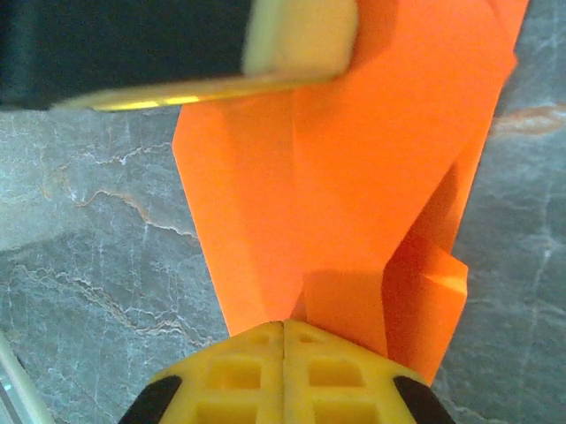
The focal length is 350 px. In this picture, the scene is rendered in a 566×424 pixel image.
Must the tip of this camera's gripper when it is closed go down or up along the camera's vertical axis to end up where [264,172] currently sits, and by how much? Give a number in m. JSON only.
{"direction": "up", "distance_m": 0.046}

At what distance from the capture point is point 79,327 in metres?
0.151

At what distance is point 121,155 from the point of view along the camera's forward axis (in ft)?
0.468

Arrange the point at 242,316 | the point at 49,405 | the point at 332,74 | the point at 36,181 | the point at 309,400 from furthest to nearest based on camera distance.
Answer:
the point at 36,181 → the point at 49,405 → the point at 242,316 → the point at 332,74 → the point at 309,400

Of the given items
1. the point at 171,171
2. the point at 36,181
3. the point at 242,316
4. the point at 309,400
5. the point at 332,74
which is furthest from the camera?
the point at 36,181

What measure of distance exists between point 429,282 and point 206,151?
0.078 meters

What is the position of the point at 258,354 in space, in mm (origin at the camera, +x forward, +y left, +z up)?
(72, 6, -30)

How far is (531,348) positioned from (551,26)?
65 millimetres

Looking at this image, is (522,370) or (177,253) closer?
(522,370)

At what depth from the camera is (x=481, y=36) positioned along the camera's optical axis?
0.238ft

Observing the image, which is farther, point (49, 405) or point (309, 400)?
point (49, 405)

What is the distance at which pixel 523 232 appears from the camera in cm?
6.9

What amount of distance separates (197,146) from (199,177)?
1.1 cm

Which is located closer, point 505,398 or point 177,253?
point 505,398

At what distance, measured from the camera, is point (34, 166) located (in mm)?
184

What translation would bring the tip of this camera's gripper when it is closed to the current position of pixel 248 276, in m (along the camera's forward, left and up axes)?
(0.010, 0.012, 0.015)

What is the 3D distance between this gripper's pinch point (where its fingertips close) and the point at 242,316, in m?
0.017

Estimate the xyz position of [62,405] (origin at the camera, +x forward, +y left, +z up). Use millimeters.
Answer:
(154, 101, -88)

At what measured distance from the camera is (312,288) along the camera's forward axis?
9.0 cm

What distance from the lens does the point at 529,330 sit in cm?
6.8

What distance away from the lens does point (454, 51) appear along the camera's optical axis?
0.075 meters

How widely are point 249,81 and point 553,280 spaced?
0.230ft

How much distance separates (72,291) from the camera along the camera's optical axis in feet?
0.511

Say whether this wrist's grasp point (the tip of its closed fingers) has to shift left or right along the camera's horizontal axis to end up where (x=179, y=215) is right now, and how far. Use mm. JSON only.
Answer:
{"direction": "left", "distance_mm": 38}

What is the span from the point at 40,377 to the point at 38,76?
0.175m

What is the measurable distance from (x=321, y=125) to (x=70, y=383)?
0.157m

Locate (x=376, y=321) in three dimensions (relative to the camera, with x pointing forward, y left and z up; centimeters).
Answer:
(8.0, -2.1, -2.6)
